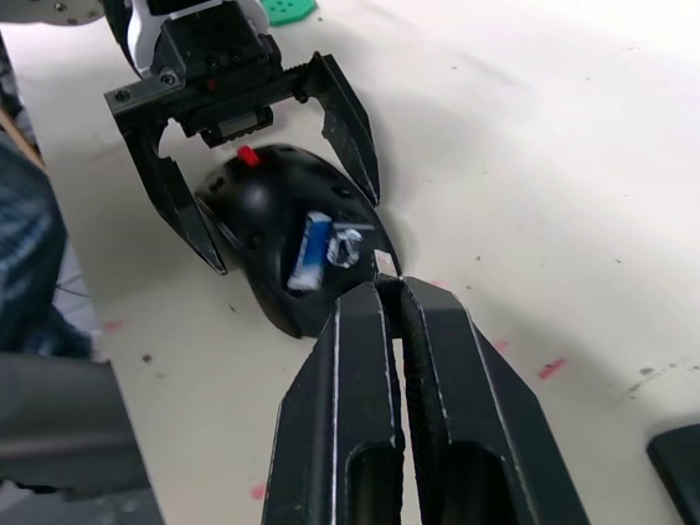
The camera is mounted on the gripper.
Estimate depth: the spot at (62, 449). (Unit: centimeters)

About 33.2 centimeters from the camera.

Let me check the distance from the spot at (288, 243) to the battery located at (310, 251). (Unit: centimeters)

Just about 0.9 centimeters.

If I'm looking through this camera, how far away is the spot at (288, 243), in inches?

Estimated at 7.4 inches.

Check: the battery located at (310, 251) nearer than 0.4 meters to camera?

Yes

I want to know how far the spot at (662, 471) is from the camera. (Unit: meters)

Depth: 0.139 meters.

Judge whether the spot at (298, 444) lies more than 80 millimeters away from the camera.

No

